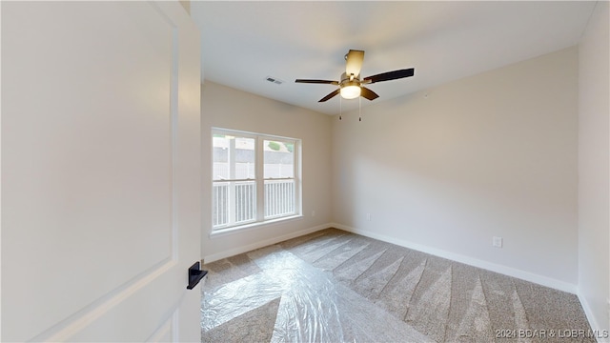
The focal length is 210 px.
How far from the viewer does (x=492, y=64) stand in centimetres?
261

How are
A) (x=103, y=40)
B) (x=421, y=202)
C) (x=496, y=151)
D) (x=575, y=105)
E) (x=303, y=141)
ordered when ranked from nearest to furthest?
(x=103, y=40) → (x=575, y=105) → (x=496, y=151) → (x=421, y=202) → (x=303, y=141)

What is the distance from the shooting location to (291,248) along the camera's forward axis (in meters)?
3.54

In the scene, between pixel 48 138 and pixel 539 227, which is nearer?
pixel 48 138

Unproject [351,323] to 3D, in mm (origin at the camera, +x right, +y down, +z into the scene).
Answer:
(400, 1316, 1834)

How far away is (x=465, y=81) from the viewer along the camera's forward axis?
296 cm

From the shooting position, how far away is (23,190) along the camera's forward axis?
358 mm

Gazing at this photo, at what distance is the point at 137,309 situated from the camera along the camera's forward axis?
0.59m

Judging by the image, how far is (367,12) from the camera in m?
1.79

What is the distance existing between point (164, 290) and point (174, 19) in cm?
94

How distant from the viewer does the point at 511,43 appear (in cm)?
220

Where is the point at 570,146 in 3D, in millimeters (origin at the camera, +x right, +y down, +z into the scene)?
(2849, -271, 2273)

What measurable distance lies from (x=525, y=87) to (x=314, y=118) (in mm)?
3118

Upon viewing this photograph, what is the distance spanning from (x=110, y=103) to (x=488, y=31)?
9.58 ft

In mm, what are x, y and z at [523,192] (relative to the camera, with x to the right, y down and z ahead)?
(2640, 259, 2557)

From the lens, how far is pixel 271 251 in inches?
134

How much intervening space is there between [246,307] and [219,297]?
0.34 m

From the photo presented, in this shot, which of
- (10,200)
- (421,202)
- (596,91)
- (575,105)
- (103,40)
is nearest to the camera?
(10,200)

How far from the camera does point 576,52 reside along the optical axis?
7.25 feet

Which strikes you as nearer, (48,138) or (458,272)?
(48,138)

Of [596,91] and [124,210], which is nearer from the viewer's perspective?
[124,210]

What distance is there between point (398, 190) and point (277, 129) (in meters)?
2.41

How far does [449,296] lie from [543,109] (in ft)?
7.76
